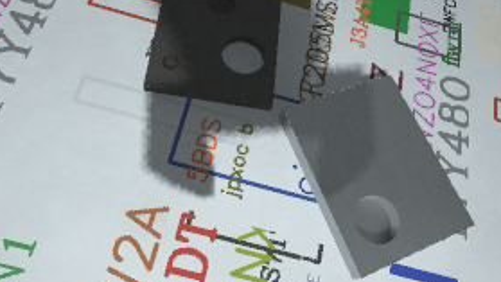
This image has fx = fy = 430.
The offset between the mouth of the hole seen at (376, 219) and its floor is 1.3 centimeters.
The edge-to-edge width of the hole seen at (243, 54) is 3.6 centimeters.
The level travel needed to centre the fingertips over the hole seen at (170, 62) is 19.7 centimeters.
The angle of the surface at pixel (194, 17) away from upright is 90°.
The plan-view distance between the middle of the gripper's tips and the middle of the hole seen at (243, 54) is 20.2 centimeters.
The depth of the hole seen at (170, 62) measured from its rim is 0.7 centimeters.
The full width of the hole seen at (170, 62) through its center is 1.3 centimeters.
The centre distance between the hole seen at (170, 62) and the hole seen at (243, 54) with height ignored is 5.9 centimeters.
